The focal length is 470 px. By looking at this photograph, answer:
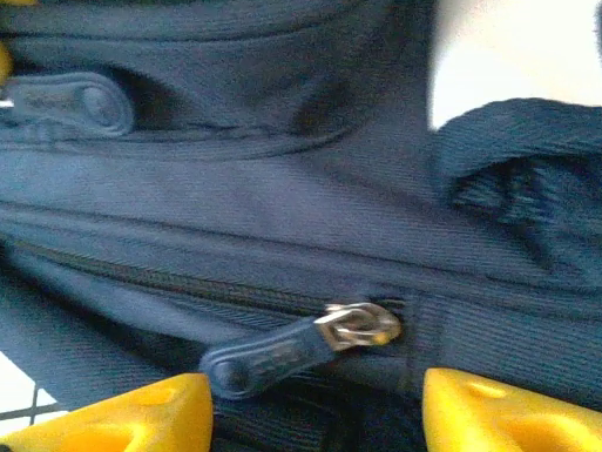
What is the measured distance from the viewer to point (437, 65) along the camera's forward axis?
0.351ft

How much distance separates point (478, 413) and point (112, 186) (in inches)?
3.67

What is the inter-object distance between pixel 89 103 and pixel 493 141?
0.08 meters

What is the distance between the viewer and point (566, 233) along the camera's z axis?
0.08m

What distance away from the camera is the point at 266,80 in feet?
0.29

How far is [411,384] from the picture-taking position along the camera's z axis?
0.10 metres

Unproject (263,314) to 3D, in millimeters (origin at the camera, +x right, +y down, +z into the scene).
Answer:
(-9, 20, 106)

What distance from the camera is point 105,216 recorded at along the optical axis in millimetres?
114

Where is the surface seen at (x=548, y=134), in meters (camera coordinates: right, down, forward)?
(0.042, -0.015, 0.077)

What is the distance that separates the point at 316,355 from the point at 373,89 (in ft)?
0.20

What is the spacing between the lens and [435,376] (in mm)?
85

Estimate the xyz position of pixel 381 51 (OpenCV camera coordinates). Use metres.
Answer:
(0.018, -0.039, 0.103)

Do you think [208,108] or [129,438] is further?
[208,108]

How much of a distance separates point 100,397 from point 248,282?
46 mm

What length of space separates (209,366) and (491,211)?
0.07m

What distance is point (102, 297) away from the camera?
0.398 feet

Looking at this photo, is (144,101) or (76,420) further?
(144,101)

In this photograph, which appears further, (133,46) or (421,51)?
(421,51)

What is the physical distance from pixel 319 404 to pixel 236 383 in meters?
0.02

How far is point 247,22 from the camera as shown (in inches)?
3.03

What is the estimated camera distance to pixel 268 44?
79 millimetres
